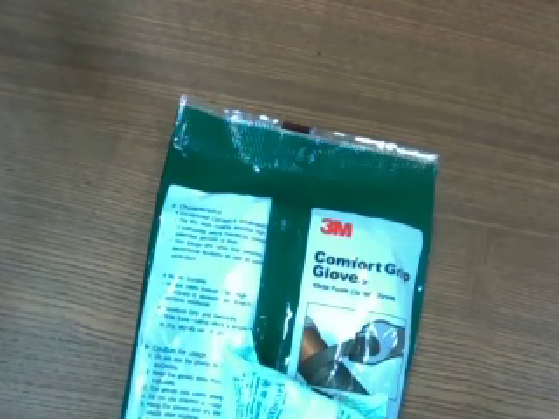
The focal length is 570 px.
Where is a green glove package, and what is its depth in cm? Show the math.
Location: (282, 299)
Opposite edges: (138, 331), (403, 376)
Span in the image = √((403 - 138)² + (376 - 331)²) = 269 px
Physical span ≈ 12.5 cm
Distance = focal length × physical span / span in the image = 570 × 12.5 / 269 = 26.5 cm
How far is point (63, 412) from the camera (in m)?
0.259
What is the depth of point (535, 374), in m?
0.294
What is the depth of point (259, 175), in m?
0.280
